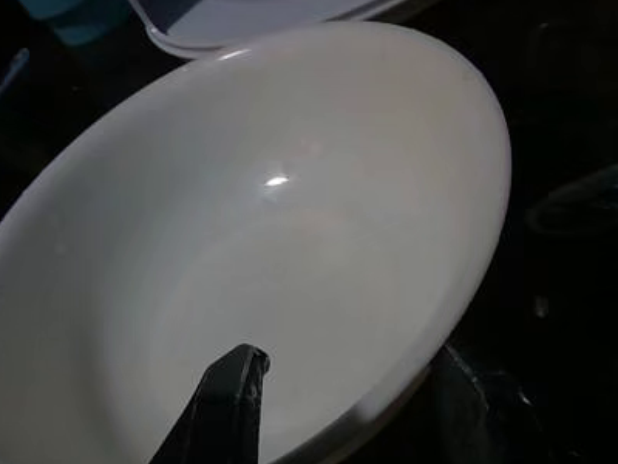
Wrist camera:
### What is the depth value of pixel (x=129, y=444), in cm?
15.3

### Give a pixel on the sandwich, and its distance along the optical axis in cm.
not in this picture

